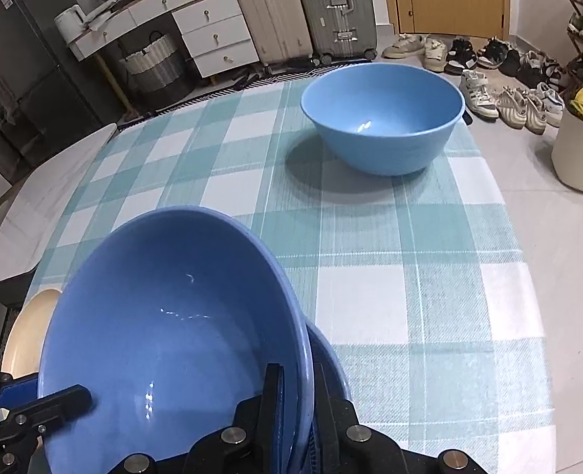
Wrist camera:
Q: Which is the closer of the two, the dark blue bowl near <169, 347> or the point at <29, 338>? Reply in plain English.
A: In the comparison between the dark blue bowl near <169, 347> and the point at <29, 338>, the closer to the camera is the dark blue bowl near <169, 347>.
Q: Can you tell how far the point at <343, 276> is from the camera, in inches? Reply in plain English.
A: Seen from the camera, the point at <343, 276> lies at a depth of 10.9in.
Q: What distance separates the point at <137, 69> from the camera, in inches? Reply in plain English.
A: The camera sees the point at <137, 69> at a depth of 59.5in.
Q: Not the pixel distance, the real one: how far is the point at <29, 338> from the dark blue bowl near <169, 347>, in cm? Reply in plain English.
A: Straight-line distance, the point at <29, 338> to the dark blue bowl near <169, 347>: 31.7cm.
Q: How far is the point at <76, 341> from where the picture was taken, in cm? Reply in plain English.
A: The distance between the lens and the point at <76, 341> is 15.3cm.
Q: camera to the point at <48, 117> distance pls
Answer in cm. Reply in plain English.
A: From the lens, the point at <48, 117> is about 158.6cm away.
